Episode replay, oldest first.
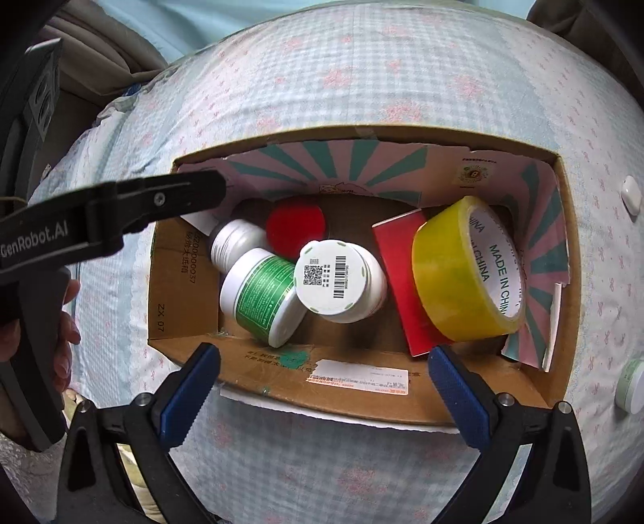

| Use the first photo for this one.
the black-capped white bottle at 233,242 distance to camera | 20.5 cm |
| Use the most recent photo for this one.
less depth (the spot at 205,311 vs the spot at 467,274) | the spot at 467,274 |
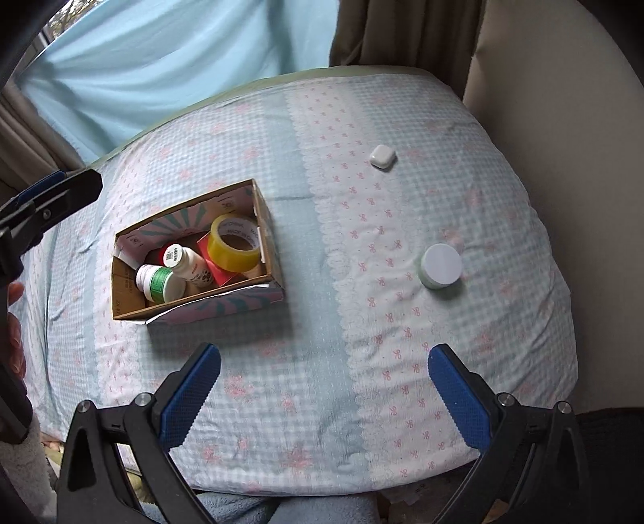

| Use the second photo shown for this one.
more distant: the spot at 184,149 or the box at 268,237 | the spot at 184,149 |
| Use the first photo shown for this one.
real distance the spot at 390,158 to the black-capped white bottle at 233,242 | 14.5 cm |
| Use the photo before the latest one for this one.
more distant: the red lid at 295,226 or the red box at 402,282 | the red lid |
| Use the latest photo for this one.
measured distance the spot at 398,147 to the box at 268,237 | 35.2 cm |
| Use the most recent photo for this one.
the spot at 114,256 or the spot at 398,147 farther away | the spot at 398,147 |
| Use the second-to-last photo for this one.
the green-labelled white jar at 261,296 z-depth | 17.2 cm |
